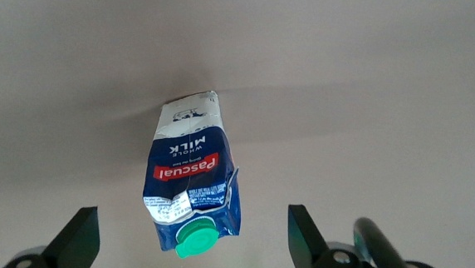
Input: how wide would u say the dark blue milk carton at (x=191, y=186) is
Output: To fit around the dark blue milk carton at (x=191, y=186), the fingers should spread 7.5 centimeters.
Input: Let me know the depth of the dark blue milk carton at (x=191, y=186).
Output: The image puts the dark blue milk carton at (x=191, y=186) at a depth of 24.7 centimeters.
